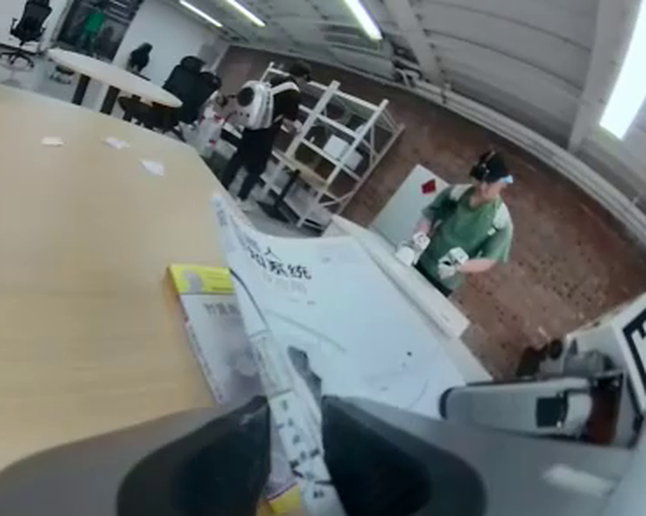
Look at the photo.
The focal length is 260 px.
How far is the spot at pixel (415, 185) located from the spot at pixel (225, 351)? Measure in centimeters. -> 286.3 centimeters
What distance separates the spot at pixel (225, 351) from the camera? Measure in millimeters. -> 214 millimeters
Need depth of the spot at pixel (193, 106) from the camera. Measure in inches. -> 122.6 inches
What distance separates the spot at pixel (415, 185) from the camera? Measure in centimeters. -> 273.3 centimeters
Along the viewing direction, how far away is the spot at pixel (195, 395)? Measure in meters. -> 0.182 meters
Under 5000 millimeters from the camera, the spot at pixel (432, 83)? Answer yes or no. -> yes
